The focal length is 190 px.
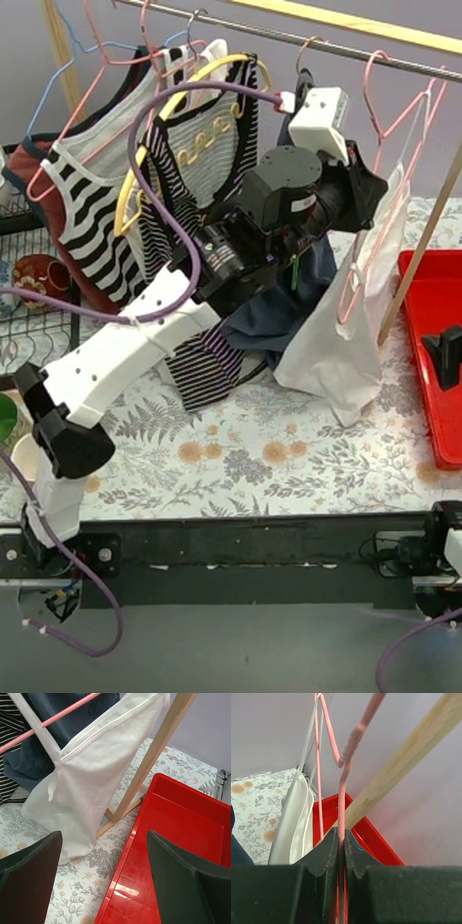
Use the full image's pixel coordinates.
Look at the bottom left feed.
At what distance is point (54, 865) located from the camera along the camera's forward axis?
0.125 metres

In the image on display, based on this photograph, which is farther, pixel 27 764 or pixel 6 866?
pixel 27 764

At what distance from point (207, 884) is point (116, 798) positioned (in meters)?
0.512

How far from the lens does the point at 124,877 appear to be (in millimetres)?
466

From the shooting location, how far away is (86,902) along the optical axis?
1.399 ft

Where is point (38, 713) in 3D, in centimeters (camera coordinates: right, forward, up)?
(-10.3, 24.7, 12.8)

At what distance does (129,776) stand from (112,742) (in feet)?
1.211

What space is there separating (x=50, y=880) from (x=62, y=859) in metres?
0.330

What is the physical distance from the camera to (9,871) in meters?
0.069

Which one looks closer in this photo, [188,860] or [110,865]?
[188,860]

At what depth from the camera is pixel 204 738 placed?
675mm

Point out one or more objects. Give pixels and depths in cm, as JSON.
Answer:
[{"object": "red bin", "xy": [192, 837], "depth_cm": 56.2}]

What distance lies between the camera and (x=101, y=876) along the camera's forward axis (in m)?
0.460

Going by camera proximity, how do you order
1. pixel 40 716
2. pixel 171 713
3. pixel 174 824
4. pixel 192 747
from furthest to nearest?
pixel 192 747, pixel 174 824, pixel 40 716, pixel 171 713

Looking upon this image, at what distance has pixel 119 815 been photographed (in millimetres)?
464

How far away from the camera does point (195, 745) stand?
70.8 cm

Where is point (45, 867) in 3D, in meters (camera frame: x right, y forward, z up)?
(-0.040, 0.105, -0.034)

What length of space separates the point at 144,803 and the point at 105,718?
0.949 feet
